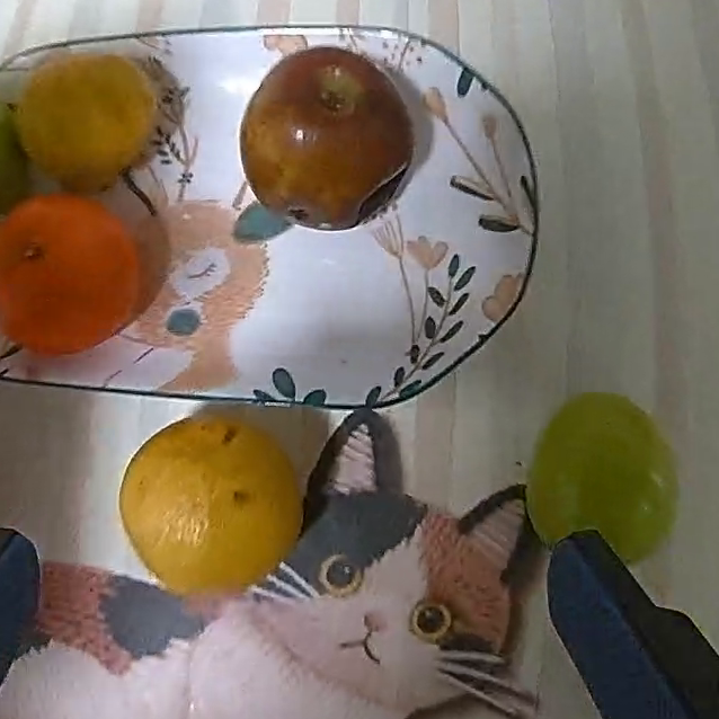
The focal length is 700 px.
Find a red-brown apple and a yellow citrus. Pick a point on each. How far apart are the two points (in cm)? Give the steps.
Red-brown apple: at (325, 136), depth ≈ 22.5 cm
Yellow citrus: at (209, 503), depth ≈ 21.1 cm
Offset in the image plane ≈ 12.4 cm
Depth offset = 22.5 − 21.1 = 1.4 cm
Distance = √(offset in the image plane² + depth offset²) = √(12.4² + 1.4²) = 12.5 cm
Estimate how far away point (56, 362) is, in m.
0.27
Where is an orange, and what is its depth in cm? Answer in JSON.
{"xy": [62, 272], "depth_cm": 23.9}
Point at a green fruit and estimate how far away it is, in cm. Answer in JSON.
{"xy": [603, 475], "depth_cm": 20.7}
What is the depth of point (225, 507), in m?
0.21
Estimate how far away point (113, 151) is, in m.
0.26
